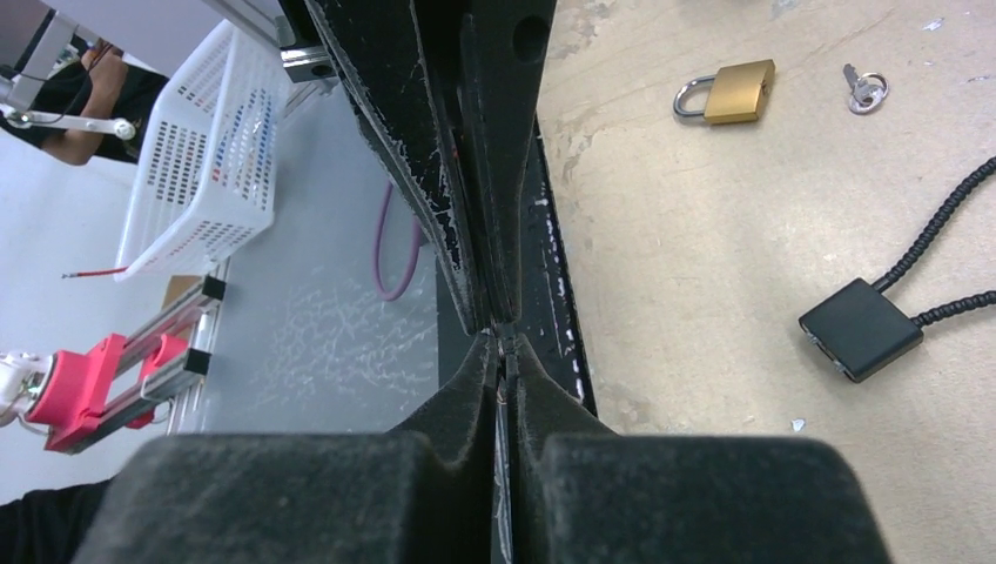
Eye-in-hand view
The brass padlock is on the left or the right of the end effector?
Right.
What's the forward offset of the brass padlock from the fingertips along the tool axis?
Approximately 19.8 cm.
